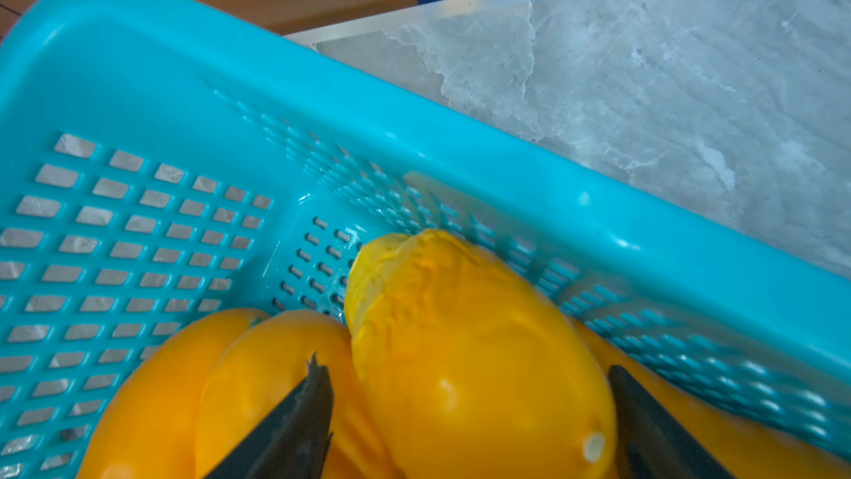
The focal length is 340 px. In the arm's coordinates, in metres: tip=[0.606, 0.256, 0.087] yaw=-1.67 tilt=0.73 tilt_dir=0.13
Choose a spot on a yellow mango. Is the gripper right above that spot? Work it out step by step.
Yellow mango: at (482, 330)
Where the gripper would land: (470, 384)
Gap right in the image: about 0.007 m
Gap up in the image: about 0.016 m
Image right, in the arm's axes = (cos(yaw), sin(yaw)) = (cos(-1.67), sin(-1.67)) = (-0.099, -0.995)
Image up, in the arm's axes = (-sin(yaw), cos(yaw)) = (0.995, -0.099)
Move = gap right * image right + gap up * image up = 0.007 * (-0.099, -0.995) + 0.016 * (0.995, -0.099) = (0.015, -0.009) m
Target = tip + move = (0.606, 0.256) + (0.015, -0.009) = (0.621, 0.247) m
Length of the move = sqrt(0.015^2 + (-0.009)^2) = 0.017 m
Lined up (within 0.02 m)? 0.017 < 0.02, so yes
